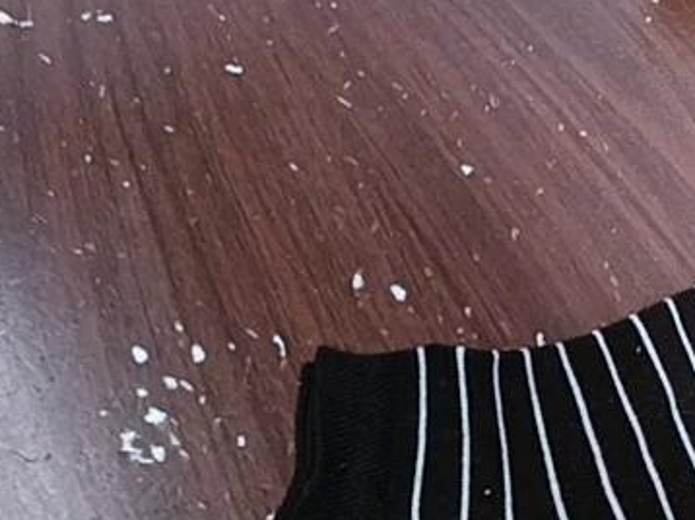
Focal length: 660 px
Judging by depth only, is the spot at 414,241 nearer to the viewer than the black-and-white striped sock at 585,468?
no
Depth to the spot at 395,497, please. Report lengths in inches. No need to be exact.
5
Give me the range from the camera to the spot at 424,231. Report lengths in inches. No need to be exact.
6
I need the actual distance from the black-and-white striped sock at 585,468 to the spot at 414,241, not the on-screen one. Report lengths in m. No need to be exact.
0.07
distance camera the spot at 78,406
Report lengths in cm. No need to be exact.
13
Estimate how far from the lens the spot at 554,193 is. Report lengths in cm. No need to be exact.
17
